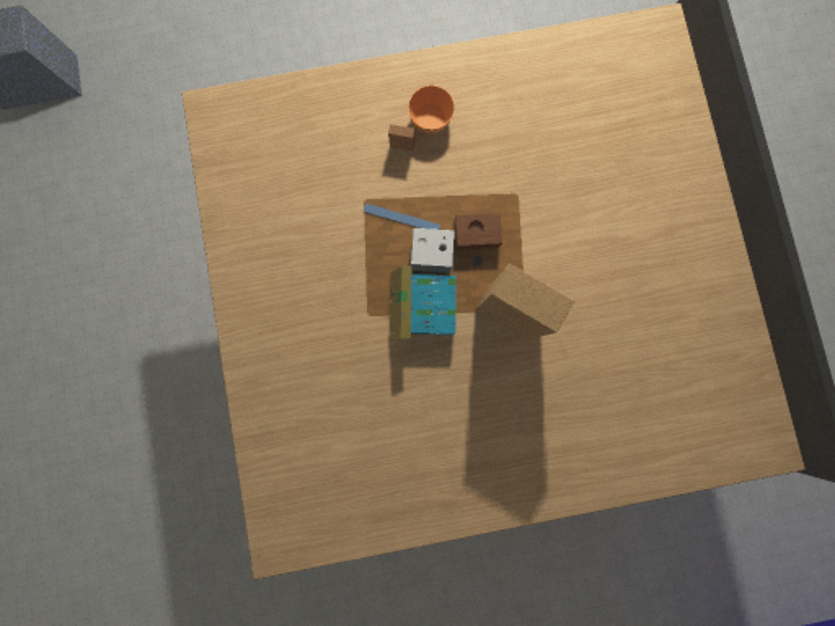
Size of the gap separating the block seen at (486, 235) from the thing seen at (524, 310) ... 8.7 cm
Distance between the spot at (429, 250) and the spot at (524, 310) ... 28.7 cm
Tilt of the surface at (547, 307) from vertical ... 90°
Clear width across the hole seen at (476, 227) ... 3.5 cm
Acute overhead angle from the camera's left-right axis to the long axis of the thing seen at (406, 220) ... 17°
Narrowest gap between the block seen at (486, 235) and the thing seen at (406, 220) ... 3.3 cm
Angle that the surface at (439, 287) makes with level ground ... 0°
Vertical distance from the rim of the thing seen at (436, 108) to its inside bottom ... 5.0 cm
